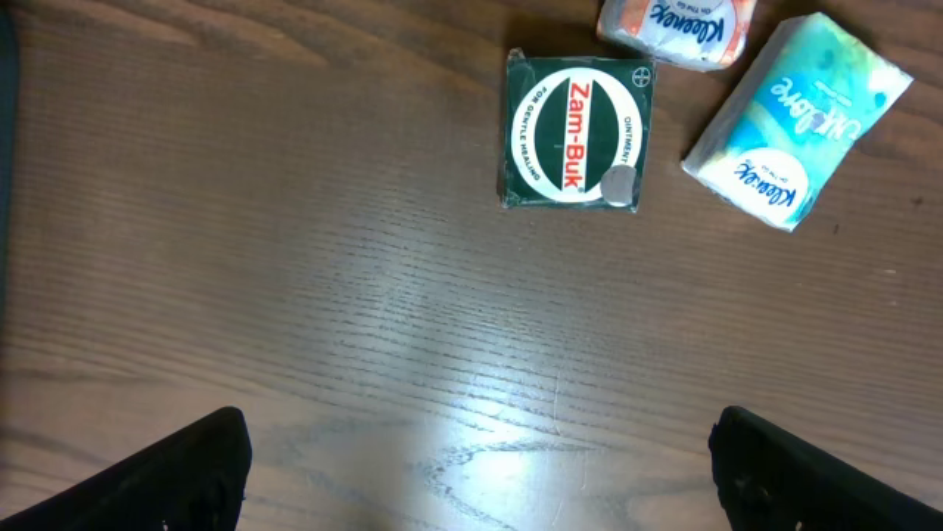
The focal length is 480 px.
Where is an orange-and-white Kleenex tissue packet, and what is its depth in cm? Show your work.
Pixel: (688, 31)
Opposite edges: (600, 35), (744, 35)
Span in the image = 744 - 600 = 144 px
Physical span ~ 5.5 cm
Depth = focal length * physical span / span in the image = 480 * 5.5 / 144 = 18.3 cm
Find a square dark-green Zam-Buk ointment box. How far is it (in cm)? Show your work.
Pixel: (578, 120)
Opposite edges: (575, 207), (581, 58)
Span in the image = sqrt((581 - 575)**2 + (207 - 58)**2) = 149 px
Physical span ~ 6.0 cm
Depth = focal length * physical span / span in the image = 480 * 6.0 / 149 = 19.3 cm
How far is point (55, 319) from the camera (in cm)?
26.0
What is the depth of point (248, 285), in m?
0.251
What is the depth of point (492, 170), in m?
0.230
